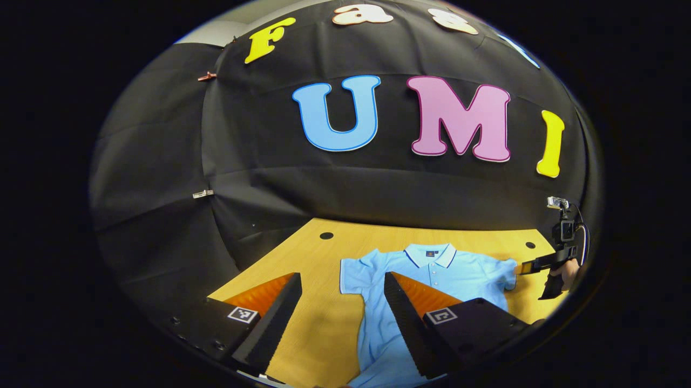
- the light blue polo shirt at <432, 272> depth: 38 cm
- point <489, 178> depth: 41 cm
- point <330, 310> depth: 30 cm
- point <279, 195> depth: 70 cm
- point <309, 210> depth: 73 cm
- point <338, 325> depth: 26 cm
